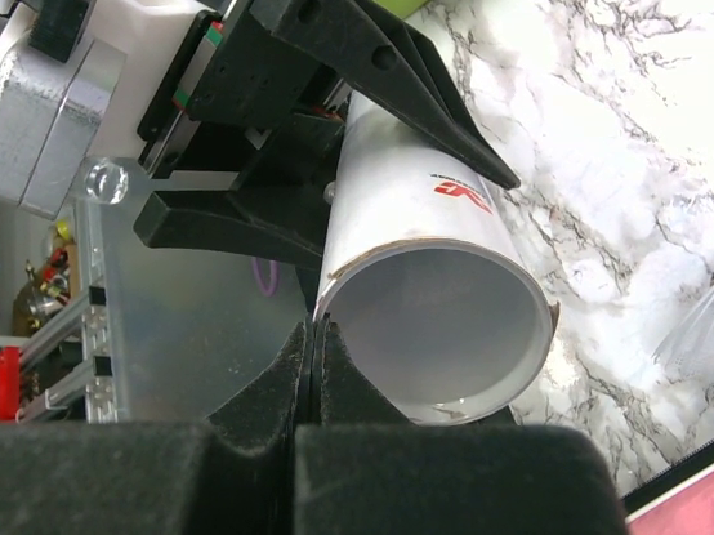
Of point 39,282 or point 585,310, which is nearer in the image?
point 585,310

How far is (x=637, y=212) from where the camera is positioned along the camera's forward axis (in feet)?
1.165

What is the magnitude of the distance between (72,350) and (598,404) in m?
0.810

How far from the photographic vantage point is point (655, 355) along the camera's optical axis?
1.038 feet

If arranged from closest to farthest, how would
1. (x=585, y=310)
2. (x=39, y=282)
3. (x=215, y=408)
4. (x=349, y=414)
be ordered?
1. (x=349, y=414)
2. (x=585, y=310)
3. (x=215, y=408)
4. (x=39, y=282)

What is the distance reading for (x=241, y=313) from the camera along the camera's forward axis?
579 mm

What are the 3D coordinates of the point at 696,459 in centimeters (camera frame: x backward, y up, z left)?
(-27.4, -10.2, -18.1)

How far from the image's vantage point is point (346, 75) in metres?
0.168

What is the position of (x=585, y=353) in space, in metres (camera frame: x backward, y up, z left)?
(-0.359, -0.061, -0.160)

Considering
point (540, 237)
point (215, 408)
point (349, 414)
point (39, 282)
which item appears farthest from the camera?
point (39, 282)

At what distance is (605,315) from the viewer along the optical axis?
0.356 metres

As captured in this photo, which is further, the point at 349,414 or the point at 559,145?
the point at 559,145

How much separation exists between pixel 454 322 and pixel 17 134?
0.128 meters

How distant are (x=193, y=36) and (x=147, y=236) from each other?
0.232ft

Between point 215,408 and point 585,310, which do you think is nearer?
point 585,310

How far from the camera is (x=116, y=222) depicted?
0.805 meters

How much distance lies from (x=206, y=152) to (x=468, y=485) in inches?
7.70

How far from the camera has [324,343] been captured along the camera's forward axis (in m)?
0.121

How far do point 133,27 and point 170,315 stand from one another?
1.885 feet

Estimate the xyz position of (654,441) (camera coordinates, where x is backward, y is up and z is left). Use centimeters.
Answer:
(-32.6, -11.1, -18.9)

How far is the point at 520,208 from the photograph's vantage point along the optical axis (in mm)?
406

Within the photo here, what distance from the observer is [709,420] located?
311 mm

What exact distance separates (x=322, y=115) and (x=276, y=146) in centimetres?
2.8
